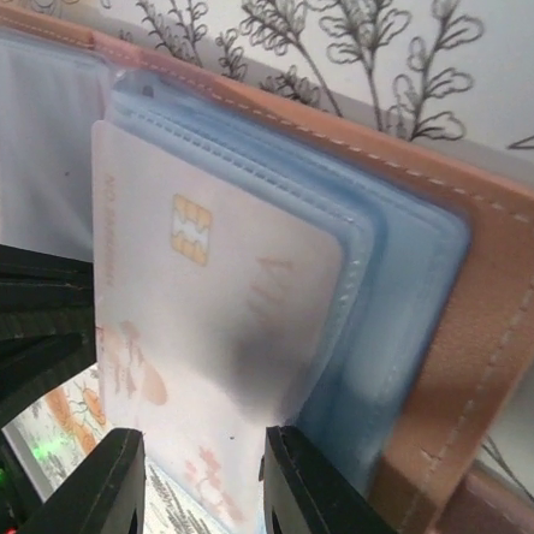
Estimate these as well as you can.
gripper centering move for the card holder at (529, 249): right by 3.5 centimeters and up by 4.9 centimeters
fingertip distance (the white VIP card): 3.5 centimeters
